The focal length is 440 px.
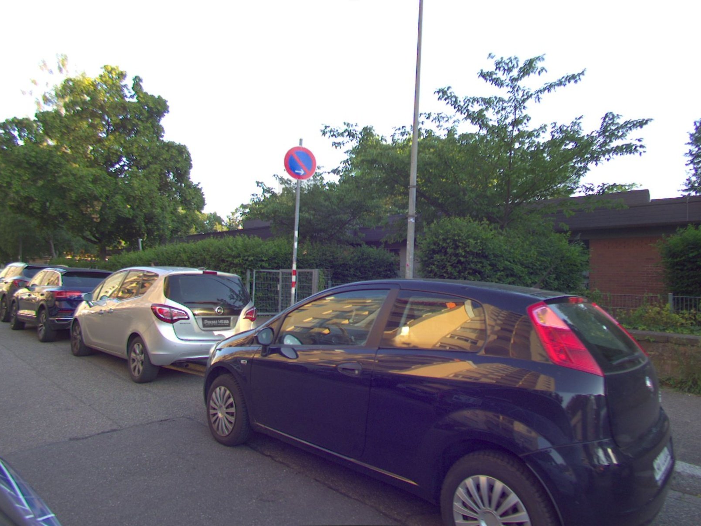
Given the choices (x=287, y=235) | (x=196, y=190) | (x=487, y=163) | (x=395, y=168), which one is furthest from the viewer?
(x=196, y=190)

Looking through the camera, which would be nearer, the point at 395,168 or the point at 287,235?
the point at 395,168

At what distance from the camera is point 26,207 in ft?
80.7

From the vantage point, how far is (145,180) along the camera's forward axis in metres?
23.1

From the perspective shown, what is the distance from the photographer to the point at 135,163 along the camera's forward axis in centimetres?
2501

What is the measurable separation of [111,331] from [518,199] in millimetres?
9046

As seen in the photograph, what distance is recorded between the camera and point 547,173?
9794 mm

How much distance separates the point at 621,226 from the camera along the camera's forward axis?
14986 mm

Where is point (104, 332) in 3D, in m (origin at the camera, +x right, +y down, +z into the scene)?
(-3.74, 1.03, 6.71)

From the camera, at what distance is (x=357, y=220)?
17.3m

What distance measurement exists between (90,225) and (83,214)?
978 mm

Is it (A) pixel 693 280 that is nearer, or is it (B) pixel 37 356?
(B) pixel 37 356

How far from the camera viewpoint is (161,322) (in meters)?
5.77

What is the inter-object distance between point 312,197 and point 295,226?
11.4 m

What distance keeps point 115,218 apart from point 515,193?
19.0 metres

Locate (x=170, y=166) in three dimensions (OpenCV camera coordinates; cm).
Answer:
(-1014, -528, 2472)

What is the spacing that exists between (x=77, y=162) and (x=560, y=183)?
76.4 feet

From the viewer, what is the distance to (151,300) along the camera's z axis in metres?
5.91

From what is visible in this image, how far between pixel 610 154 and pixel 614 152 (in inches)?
3.4

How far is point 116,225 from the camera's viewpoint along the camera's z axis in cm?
2556

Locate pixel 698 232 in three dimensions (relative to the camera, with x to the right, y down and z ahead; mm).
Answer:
(9119, -760, 11321)

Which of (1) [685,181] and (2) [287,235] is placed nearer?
(2) [287,235]

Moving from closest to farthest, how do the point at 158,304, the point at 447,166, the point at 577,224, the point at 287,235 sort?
1. the point at 158,304
2. the point at 447,166
3. the point at 577,224
4. the point at 287,235
